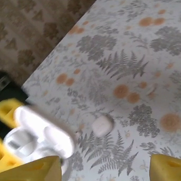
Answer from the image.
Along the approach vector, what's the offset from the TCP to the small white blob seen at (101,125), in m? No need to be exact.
0.31
